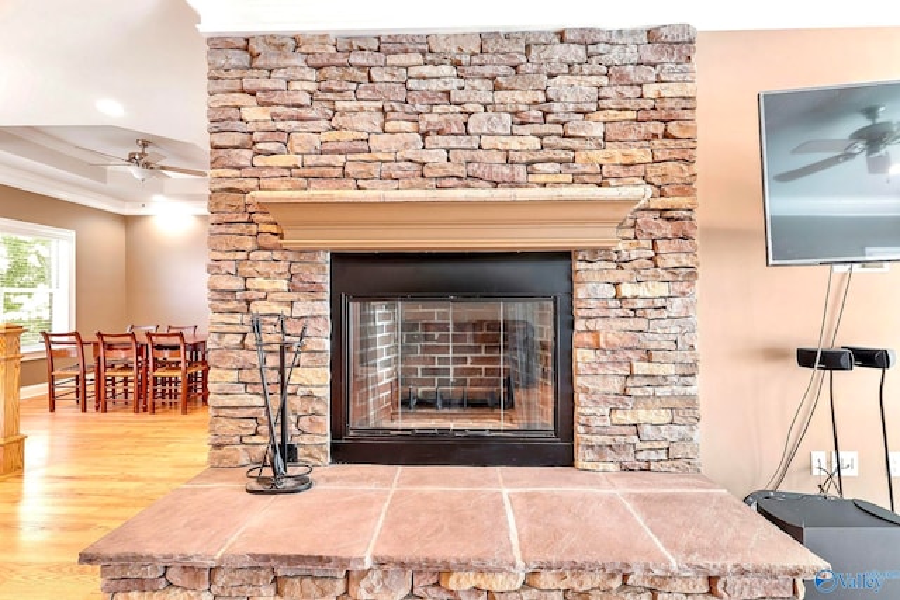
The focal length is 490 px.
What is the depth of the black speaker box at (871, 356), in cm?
187.5
